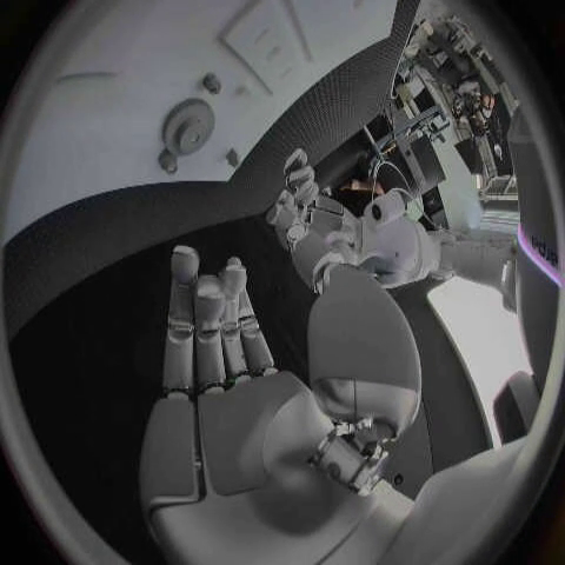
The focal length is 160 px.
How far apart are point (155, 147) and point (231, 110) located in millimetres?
99

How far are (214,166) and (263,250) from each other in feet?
3.393

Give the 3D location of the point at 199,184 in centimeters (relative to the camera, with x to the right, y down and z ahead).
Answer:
(-14.4, -14.3, 24.9)

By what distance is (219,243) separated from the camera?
0.908m

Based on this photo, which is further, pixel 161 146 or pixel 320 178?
pixel 320 178

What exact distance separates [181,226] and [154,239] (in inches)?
2.76

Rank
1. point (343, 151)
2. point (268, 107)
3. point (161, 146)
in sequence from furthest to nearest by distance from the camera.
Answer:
point (343, 151) > point (268, 107) > point (161, 146)

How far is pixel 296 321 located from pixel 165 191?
4.221 ft

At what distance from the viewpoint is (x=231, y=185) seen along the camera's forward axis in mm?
333

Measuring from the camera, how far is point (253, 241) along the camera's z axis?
46.85 inches

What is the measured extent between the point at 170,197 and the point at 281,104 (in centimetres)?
21.9

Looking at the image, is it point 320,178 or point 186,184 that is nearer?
point 186,184

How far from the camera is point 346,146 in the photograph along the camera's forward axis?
1008mm

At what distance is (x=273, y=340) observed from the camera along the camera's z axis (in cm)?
106.7

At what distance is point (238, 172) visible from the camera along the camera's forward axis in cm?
30.4

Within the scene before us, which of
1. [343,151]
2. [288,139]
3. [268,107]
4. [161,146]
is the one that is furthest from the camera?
[343,151]

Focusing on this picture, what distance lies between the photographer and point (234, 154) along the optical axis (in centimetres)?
22.4

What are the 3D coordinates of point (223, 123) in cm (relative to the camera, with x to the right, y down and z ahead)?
(-7.3, -16.9, 16.3)

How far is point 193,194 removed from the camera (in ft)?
0.858

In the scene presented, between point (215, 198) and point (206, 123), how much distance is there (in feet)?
0.702

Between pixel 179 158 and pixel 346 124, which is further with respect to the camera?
pixel 346 124

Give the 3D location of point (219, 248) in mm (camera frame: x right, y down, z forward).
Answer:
(-348, -156, 894)

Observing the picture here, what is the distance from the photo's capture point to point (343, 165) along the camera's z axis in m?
1.088
